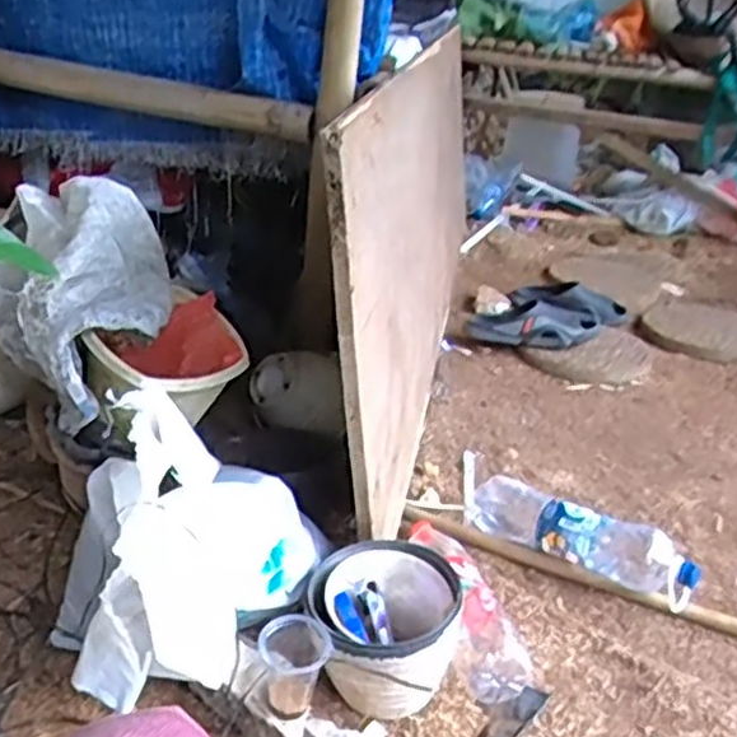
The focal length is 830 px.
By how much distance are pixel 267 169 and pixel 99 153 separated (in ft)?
1.24

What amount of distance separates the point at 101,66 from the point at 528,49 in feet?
4.87

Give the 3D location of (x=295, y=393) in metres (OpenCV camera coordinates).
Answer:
(-0.119, 0.042, 1.349)

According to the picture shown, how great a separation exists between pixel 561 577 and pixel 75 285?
2.624 feet

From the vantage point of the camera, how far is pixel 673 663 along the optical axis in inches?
42.89

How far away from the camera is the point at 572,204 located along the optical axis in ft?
9.33

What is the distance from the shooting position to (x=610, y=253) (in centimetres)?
266.9

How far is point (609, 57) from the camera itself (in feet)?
8.66

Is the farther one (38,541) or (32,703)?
(38,541)

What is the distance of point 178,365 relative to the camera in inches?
46.18

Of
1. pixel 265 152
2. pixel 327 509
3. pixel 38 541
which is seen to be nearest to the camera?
pixel 38 541

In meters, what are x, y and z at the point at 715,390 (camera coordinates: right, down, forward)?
(0.734, 0.046, 1.773)

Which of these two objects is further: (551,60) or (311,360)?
(551,60)

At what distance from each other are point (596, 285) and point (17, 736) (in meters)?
1.91

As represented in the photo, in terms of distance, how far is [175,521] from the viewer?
82.5 cm

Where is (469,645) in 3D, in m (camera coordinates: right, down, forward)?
(0.125, 0.346, 1.032)

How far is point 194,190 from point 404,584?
3.278 feet

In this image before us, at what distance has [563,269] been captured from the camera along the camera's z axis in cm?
245.2

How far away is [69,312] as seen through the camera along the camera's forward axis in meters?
1.05

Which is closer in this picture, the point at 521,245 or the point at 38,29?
the point at 38,29

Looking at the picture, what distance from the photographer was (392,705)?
93.3 cm

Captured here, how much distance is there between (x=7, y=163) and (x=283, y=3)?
76.8 centimetres

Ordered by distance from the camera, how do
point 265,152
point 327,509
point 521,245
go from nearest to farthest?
1. point 327,509
2. point 265,152
3. point 521,245
